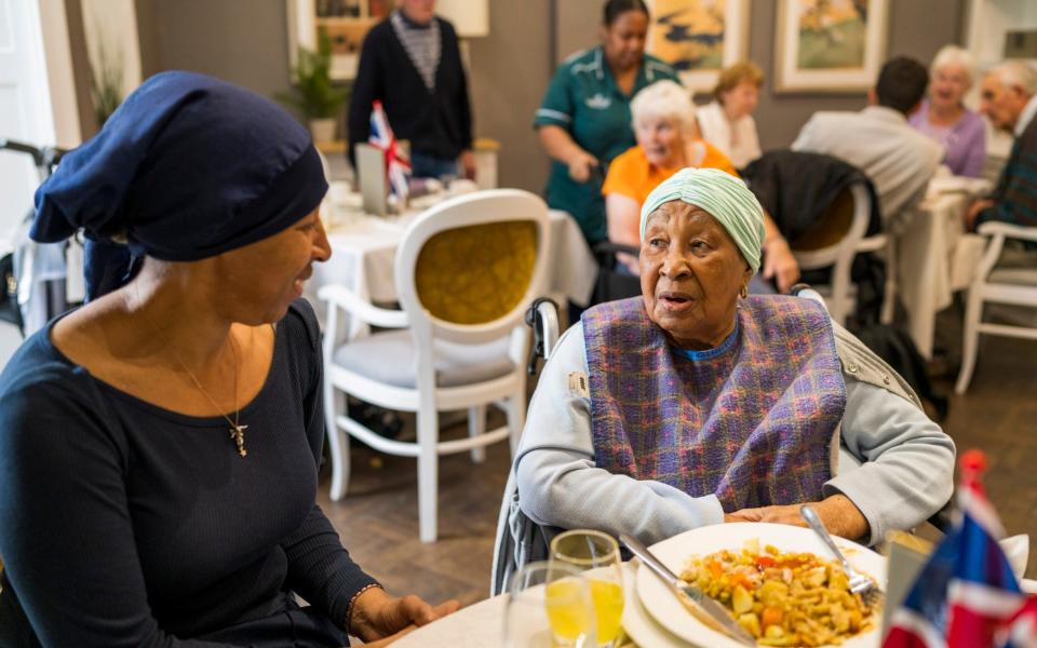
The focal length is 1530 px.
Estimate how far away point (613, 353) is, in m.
2.04
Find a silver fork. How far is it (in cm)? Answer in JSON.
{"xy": [854, 576], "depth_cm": 165.6}
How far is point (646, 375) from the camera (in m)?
2.05
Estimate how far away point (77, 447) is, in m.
1.63
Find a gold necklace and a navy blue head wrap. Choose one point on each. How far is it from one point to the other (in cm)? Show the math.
Gold necklace: at (198, 383), depth ~ 177.4 cm
Navy blue head wrap: at (182, 177), depth ~ 162.1 cm
Gap across the image ~ 22.5 cm
Depth gap = 177.4 - 162.1 = 15.3 cm
Distance = sqrt(gap across the image**2 + depth gap**2) = sqrt(22.5**2 + 15.3**2) = 27.2 cm
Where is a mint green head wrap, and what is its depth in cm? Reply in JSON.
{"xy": [716, 203], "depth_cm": 203.3}
